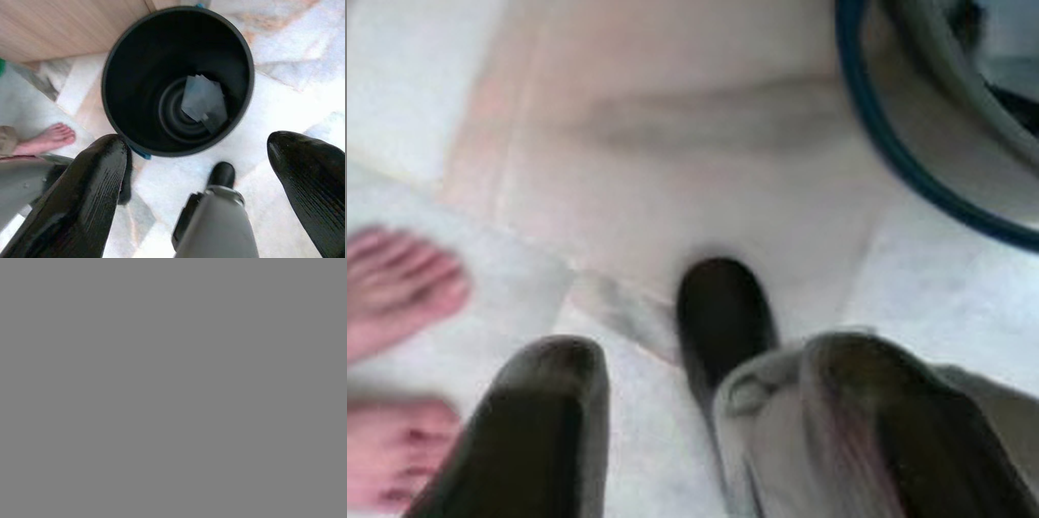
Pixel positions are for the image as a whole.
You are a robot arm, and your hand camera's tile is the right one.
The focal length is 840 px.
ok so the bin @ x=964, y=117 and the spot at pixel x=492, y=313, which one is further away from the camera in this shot the spot at pixel x=492, y=313
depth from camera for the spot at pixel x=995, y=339 597 millimeters
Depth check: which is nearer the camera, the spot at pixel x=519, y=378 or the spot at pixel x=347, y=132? the spot at pixel x=519, y=378
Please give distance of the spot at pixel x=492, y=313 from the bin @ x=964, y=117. 384 millimeters
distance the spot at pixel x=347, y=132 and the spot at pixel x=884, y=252 412 millimeters
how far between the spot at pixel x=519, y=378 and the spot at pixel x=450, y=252 566 millimeters
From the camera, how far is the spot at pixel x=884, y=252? 606 millimeters
